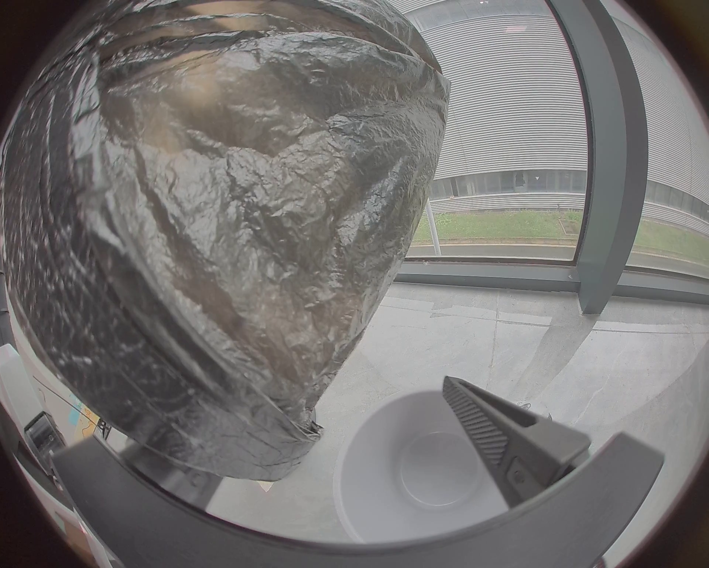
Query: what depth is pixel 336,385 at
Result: Its depth is about 50.4 cm.
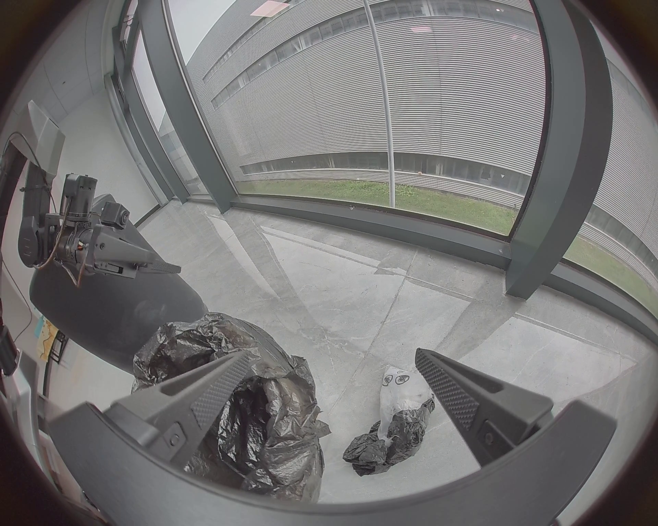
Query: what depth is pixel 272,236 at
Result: Its depth is about 66.2 cm.
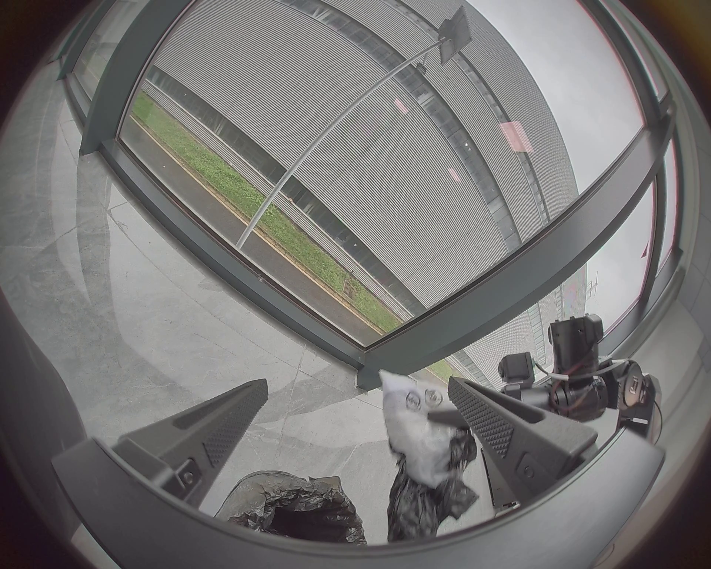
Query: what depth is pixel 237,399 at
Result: Its depth is about 6.6 cm.
